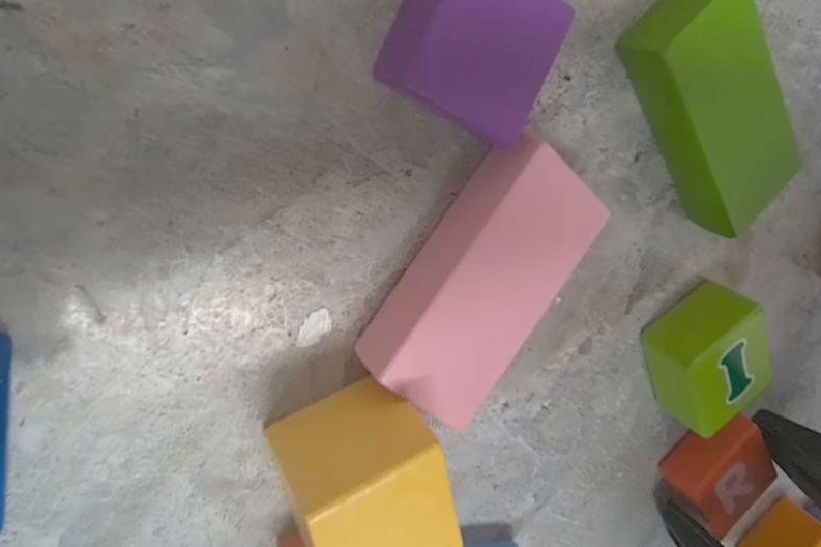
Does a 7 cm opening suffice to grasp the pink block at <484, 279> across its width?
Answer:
Yes.
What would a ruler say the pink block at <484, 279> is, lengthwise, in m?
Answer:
I'd put the pink block at <484, 279> at 0.057 m.
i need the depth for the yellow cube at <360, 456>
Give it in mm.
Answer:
I'd say 137 mm.
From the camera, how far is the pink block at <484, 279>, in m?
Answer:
0.148 m or so.
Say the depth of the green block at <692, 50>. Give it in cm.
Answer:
The green block at <692, 50> sits about 15.6 cm away.
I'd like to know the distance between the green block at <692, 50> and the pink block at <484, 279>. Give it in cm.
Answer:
Roughly 6.8 cm in a straight line.
